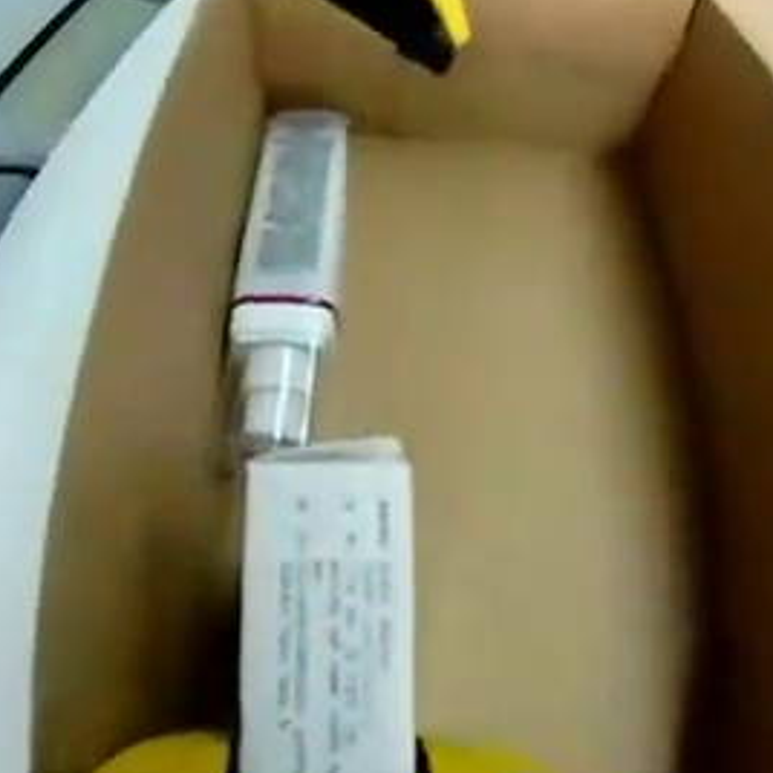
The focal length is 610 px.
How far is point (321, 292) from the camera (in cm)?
15.6
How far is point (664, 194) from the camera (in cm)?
17.9
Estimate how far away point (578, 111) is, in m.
0.19
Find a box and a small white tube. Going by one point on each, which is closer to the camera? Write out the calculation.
Box: pixel (635, 336), depth ≈ 17.7 cm
Small white tube: pixel (284, 301), depth ≈ 15.4 cm
Depths: 15.4 < 17.7
Closer: small white tube
